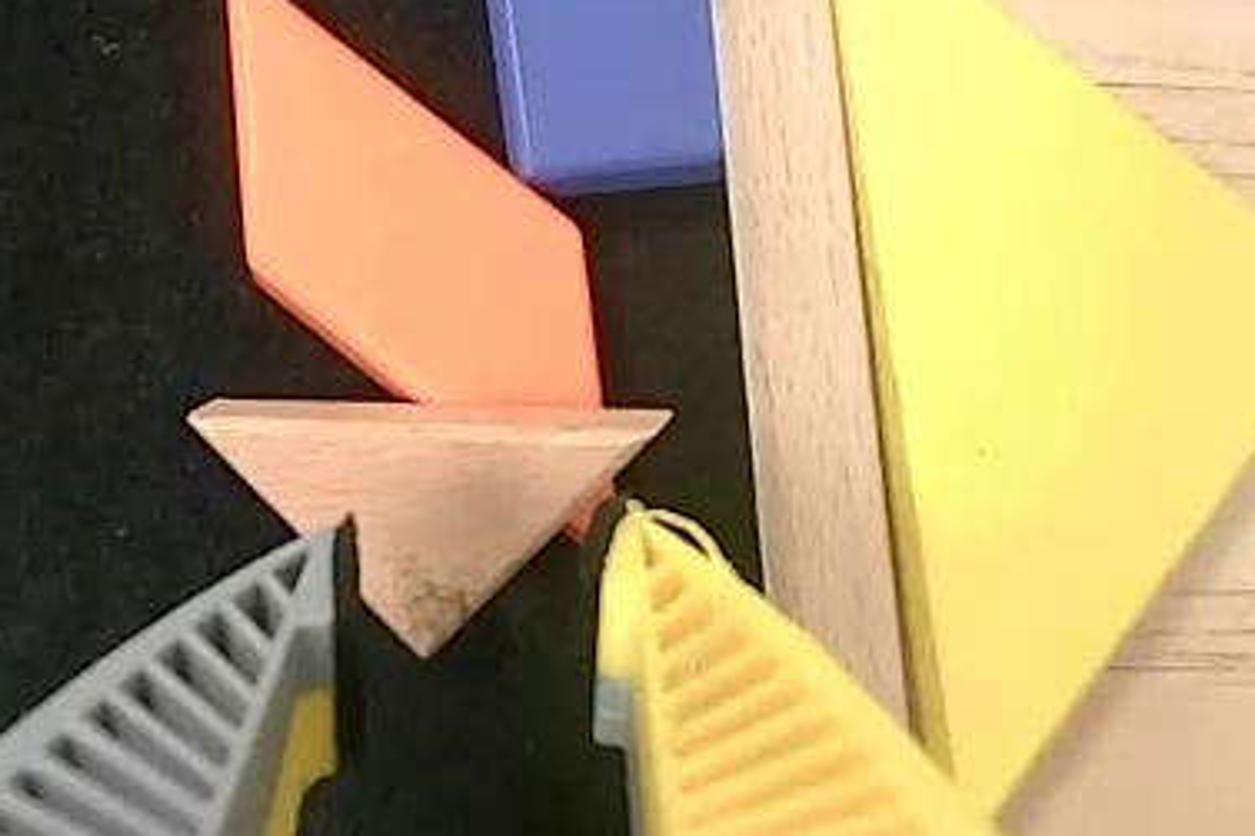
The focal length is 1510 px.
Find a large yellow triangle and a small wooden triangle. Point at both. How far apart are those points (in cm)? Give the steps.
Large yellow triangle: pixel (1036, 328), depth ≈ 15.2 cm
Small wooden triangle: pixel (431, 477), depth ≈ 14.6 cm
Difference across the image ≈ 6.2 cm
Depth difference = 15.2 − 14.6 = 0.6 cm
Distance = √(difference across the image² + depth difference²) = √(6.2² + 0.6²) = 6.2 cm
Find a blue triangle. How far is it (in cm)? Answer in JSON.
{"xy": [587, 11], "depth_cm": 16.5}
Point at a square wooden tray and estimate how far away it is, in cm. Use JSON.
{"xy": [770, 228], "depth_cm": 15.7}
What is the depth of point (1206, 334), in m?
0.151
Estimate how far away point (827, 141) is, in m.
0.158
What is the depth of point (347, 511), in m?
0.149
